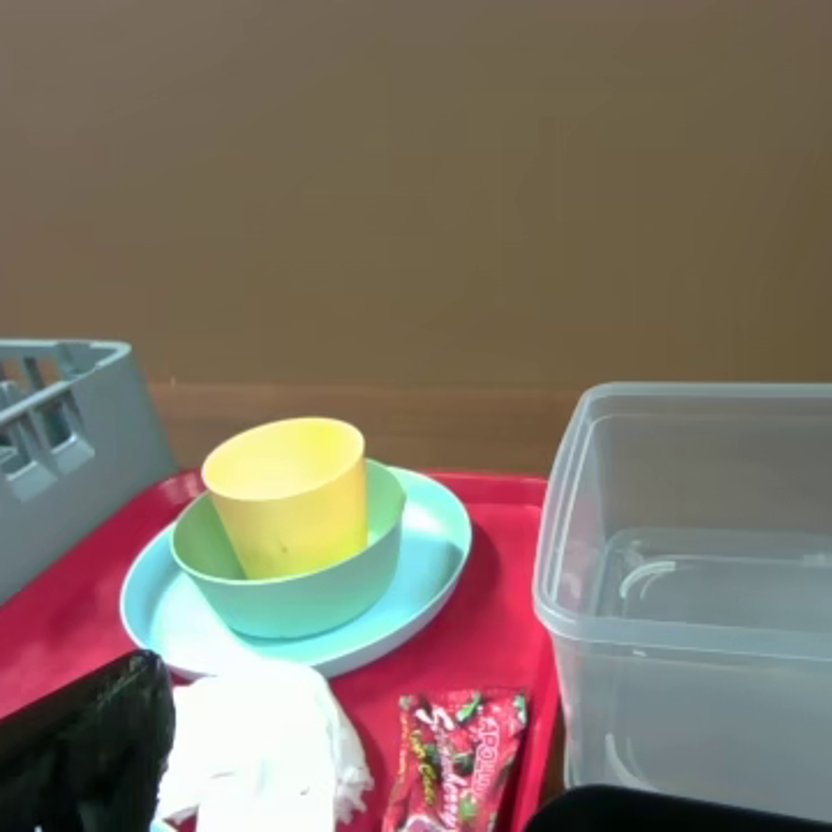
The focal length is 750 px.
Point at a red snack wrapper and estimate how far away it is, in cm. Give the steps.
Pixel: (463, 726)
Opposite edges: (400, 753), (509, 769)
Apparent size = √((509 − 400)² + (769 − 753)²) = 110 px
Real size ≈ 4.5 cm
Depth = focal length × real size ÷ apparent size = 750 × 4.5 ÷ 110 = 30.7 cm
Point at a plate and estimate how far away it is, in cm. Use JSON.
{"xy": [176, 627], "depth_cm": 37.8}
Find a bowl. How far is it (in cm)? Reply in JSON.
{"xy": [299, 604], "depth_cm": 34.1}
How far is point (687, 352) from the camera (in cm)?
60.6
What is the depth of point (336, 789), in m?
0.269
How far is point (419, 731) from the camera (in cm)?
30.7
